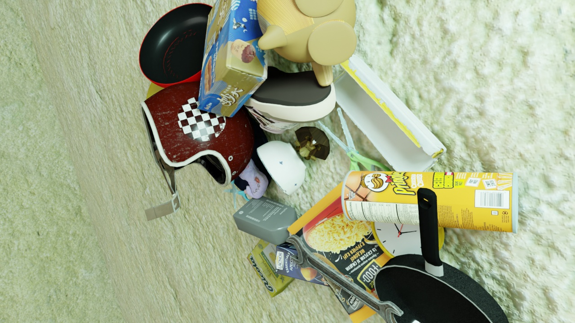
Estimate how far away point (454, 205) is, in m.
0.519
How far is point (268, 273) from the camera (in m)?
0.943
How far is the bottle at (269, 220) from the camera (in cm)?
88.5
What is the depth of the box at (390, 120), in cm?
60.5
